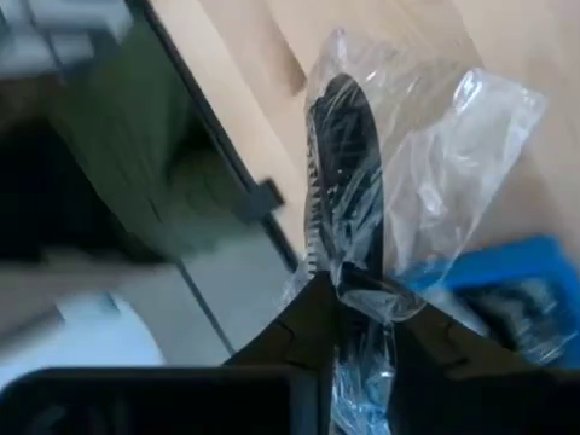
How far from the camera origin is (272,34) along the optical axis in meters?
0.252

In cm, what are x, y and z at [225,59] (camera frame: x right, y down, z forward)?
(-4.6, -11.4, 28.5)

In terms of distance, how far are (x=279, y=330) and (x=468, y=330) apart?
0.111 ft

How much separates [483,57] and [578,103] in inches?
1.86

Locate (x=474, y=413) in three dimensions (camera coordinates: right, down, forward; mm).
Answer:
(23, 24, 47)

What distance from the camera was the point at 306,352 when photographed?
63 millimetres

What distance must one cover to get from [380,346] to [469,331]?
0.023 m

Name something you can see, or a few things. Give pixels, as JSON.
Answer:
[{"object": "blue bin", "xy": [532, 301]}, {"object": "clear plastic bag", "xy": [343, 157]}]

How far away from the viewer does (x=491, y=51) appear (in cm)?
18.2

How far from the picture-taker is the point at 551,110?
0.178 m

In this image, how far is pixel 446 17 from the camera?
0.188 metres

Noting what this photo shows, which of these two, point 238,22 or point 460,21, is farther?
point 238,22

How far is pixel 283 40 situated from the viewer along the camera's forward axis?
25.0 centimetres

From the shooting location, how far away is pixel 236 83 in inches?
11.37

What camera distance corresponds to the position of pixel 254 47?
0.870 feet

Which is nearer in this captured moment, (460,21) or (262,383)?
(262,383)

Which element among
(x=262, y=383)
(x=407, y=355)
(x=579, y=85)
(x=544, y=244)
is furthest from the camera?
(x=544, y=244)

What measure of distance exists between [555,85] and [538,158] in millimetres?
36
